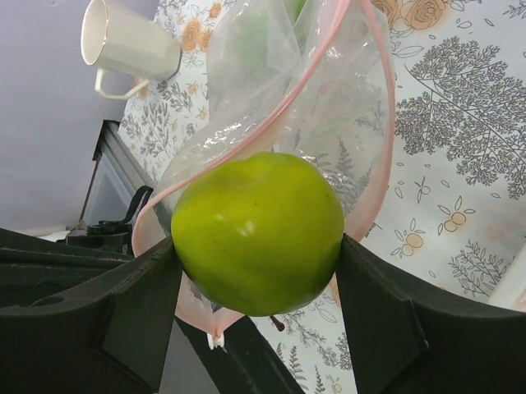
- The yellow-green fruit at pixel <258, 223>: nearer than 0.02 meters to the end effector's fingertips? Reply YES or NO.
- NO.
